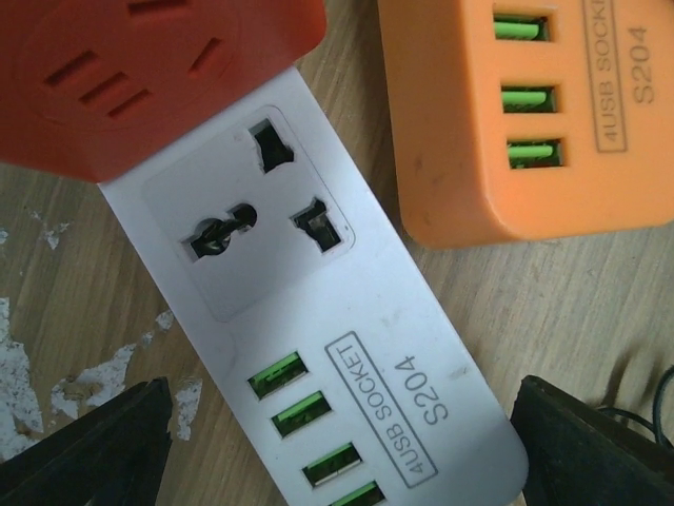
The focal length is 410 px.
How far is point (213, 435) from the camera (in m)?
0.118
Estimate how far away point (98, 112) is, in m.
0.061
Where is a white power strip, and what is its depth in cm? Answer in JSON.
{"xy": [335, 357], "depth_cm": 8.3}
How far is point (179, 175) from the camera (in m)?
0.083
